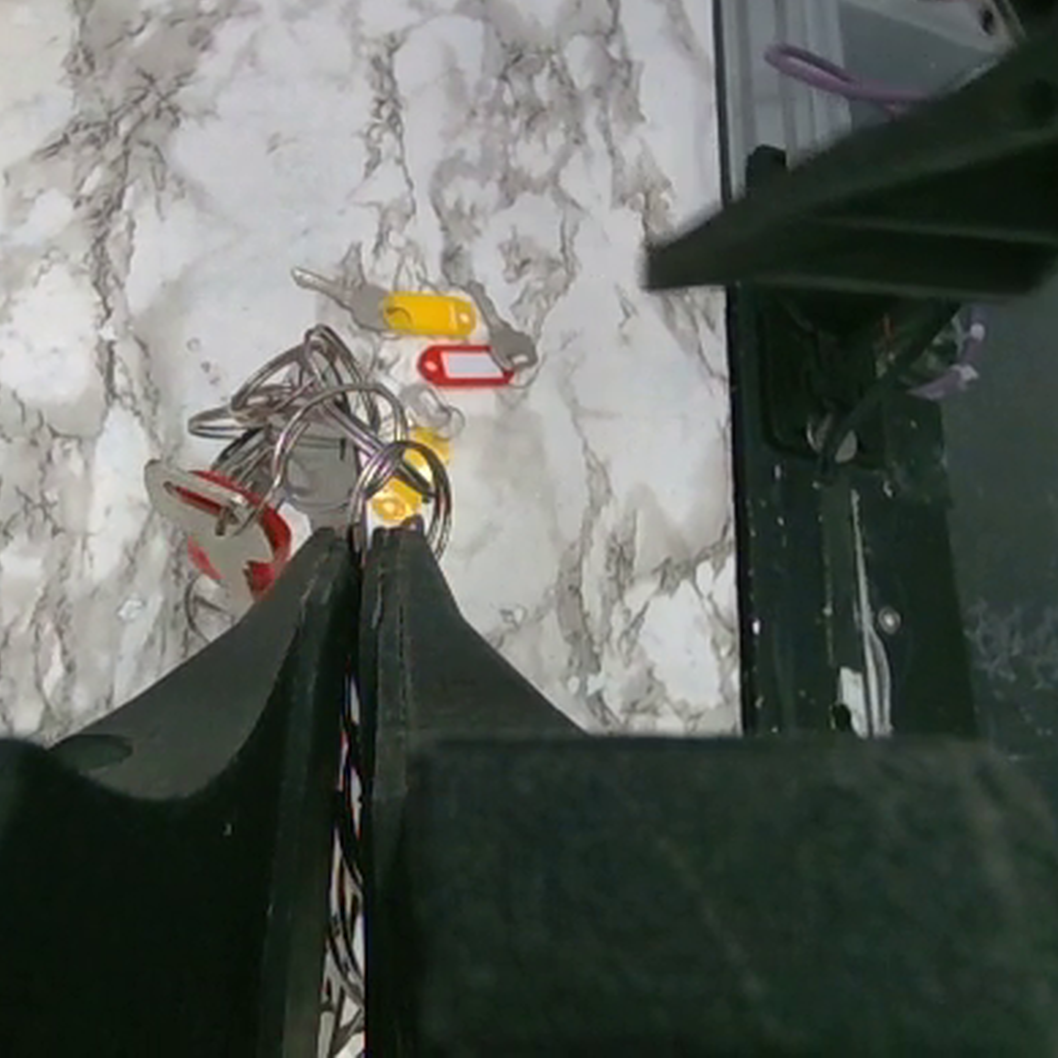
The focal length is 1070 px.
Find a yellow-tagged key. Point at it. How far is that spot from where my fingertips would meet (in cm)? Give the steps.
Where the fingertips would meet: at (363, 552), depth: about 14.9 cm
Yellow-tagged key: at (414, 311), depth: about 51.6 cm
Ahead = object depth - fingertip depth = 51.6 - 14.9 = 36.7 cm
Right of the fingertips: about 0.7 cm
Down from the fingertips: about -7.1 cm
Total distance = sqrt(ahead^2 + right^2 + down^2) = sqrt(36.7^2 + 0.7^2 + (-7.1)^2) = 37.4 cm
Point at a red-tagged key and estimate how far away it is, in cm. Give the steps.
Location: (450, 365)
Edge pixels: (420, 365), (504, 365)
Span in pixels = 504 - 420 = 84 px
Actual span: about 4.2 cm
Distance from the camera = focal length * actual span / span in pixels = 1070 * 4.2 / 84 = 53.5 cm
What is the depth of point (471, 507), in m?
0.483
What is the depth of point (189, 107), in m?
0.527
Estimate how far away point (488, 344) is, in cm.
52.1
